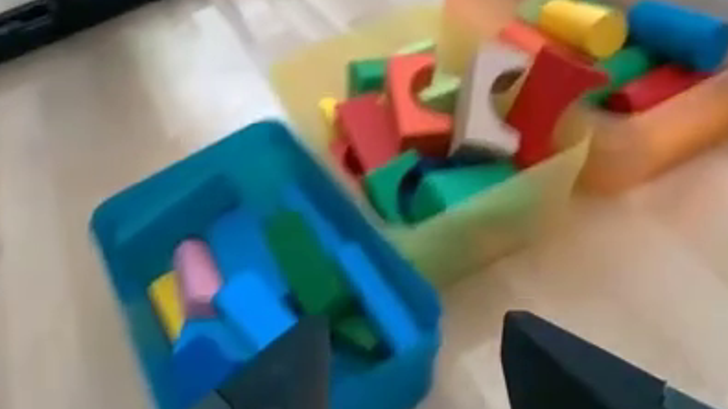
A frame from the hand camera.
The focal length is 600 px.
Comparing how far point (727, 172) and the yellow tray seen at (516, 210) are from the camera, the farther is point (727, 172).
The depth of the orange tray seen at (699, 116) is 34.6 cm.
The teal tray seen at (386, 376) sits 25.1 cm from the camera.
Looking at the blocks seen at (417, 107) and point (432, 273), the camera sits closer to point (432, 273).
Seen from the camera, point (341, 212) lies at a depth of 32.3 cm.
